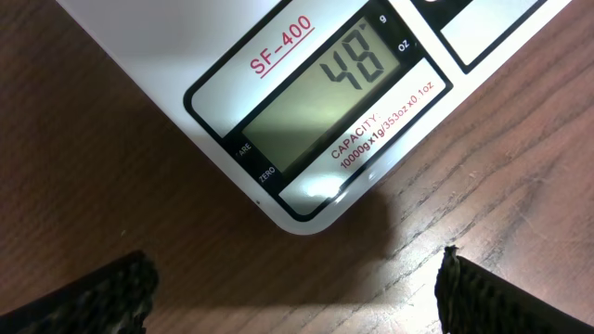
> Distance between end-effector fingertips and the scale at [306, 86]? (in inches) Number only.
2.3
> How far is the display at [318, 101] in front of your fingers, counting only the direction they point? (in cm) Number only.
2.4
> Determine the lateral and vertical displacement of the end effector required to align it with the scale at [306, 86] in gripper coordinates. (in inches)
right by 0.1 and up by 2.1
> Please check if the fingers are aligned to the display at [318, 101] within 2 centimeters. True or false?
false
